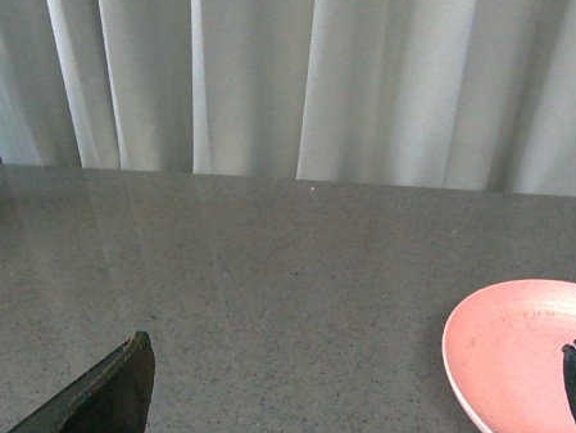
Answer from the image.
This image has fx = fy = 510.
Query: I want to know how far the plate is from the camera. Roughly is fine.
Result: 407 mm
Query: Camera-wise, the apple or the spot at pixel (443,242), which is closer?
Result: I don't see an apple.
